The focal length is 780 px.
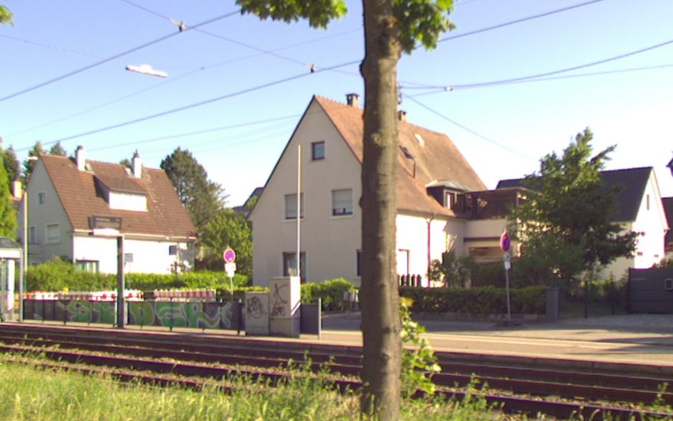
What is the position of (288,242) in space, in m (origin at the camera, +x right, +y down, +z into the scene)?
(-2.56, 1.65, 41.56)

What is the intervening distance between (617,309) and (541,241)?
181 inches

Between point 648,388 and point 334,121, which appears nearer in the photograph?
point 648,388

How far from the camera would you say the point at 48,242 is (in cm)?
5769

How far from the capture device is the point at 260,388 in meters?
11.7

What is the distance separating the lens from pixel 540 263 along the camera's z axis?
28.7 metres

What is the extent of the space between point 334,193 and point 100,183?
28257mm

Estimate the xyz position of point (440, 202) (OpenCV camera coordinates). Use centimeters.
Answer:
(557, -39, 4221)

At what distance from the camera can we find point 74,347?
2066cm

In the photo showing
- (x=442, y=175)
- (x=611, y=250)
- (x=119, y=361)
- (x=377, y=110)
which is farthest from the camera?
(x=442, y=175)

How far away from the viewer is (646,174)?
202 feet

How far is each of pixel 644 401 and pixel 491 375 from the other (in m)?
3.34

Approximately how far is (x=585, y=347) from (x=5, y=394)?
47.6ft

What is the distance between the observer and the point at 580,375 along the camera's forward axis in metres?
12.2

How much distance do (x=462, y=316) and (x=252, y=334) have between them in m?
10.4

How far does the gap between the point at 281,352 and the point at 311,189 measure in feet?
81.0

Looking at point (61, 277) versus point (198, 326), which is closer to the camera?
point (198, 326)

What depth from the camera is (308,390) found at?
1115cm

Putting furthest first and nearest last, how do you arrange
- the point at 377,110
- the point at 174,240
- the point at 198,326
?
the point at 174,240
the point at 198,326
the point at 377,110

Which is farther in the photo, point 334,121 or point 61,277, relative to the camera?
point 61,277

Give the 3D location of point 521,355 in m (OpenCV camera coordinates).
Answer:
(4.10, 3.14, 17.12)

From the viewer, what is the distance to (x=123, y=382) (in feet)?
42.4

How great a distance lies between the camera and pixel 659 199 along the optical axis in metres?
62.7
